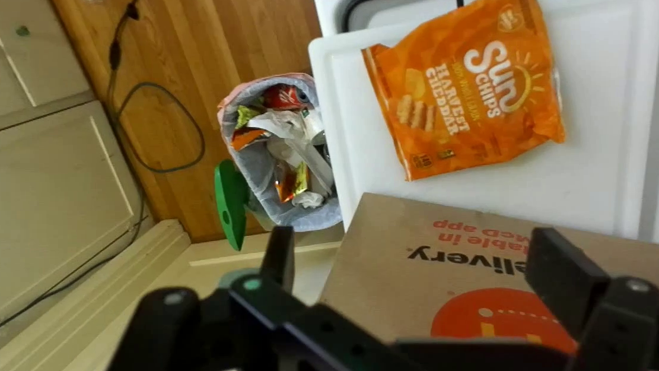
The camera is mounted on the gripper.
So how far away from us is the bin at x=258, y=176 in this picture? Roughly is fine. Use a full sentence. The picture puts the bin at x=258, y=176 at a depth of 1.0 metres.
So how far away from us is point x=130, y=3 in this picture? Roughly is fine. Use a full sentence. The picture puts point x=130, y=3 at a depth of 1.5 metres.
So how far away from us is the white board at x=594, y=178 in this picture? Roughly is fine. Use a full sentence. The picture puts the white board at x=594, y=178 at a depth of 0.4 metres.
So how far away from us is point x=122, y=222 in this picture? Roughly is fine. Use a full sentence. The picture puts point x=122, y=222 at a depth of 1.7 metres.
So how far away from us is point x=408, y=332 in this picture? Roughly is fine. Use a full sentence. The picture puts point x=408, y=332 at a depth of 0.3 metres.
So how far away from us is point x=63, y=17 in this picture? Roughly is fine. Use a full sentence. The picture puts point x=63, y=17 at a depth of 1.6 metres.
